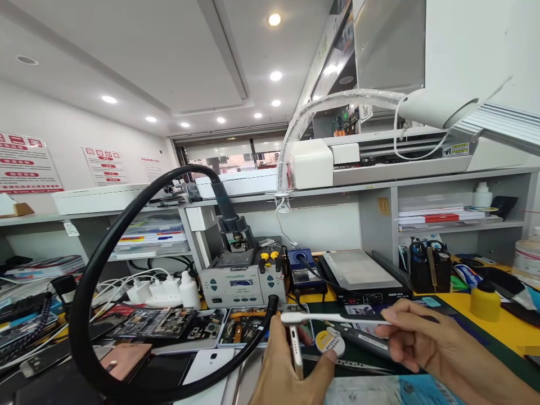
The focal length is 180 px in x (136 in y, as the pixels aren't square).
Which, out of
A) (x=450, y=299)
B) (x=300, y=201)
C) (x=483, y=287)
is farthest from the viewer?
(x=300, y=201)

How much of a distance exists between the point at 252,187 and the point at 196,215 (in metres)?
0.18

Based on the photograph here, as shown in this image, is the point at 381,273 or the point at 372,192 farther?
the point at 372,192

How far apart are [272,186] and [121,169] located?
11.860 ft

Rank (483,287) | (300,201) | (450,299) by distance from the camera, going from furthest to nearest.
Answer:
(300,201)
(450,299)
(483,287)

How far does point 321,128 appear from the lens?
2019 millimetres

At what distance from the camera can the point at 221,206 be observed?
0.43 metres

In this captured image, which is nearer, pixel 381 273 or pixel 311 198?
pixel 381 273

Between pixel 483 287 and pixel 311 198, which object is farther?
pixel 311 198

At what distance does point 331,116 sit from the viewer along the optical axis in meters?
1.80

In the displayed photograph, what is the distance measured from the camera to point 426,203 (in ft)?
1.51

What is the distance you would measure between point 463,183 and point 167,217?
0.84 meters

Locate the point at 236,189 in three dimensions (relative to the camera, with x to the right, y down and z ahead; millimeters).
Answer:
(-85, -42, 453)

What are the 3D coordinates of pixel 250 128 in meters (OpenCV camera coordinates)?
(-0.423, -2.127, 3.890)

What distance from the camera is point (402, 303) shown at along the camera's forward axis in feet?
0.80

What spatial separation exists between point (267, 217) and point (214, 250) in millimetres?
244

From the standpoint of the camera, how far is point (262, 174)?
456mm

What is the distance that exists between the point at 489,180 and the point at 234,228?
720 mm

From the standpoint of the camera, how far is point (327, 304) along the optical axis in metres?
0.42

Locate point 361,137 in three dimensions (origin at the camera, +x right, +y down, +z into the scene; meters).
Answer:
(0.222, -0.210, 0.437)

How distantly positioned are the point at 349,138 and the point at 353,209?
462mm

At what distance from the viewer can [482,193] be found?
495 millimetres

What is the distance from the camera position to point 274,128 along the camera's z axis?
161.29 inches
